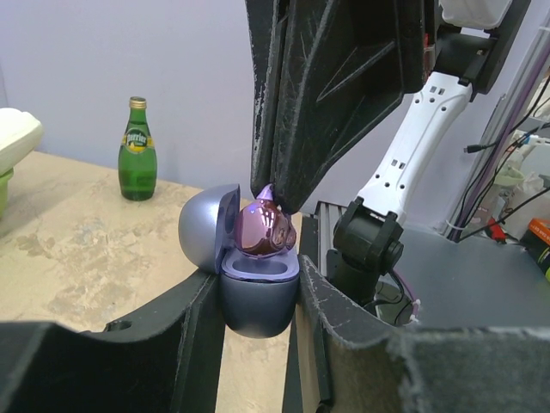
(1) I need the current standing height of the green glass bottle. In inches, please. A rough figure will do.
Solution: roughly 7 in
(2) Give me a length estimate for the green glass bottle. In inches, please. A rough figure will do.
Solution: roughly 7 in
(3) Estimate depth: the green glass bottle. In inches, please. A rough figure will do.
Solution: roughly 23 in
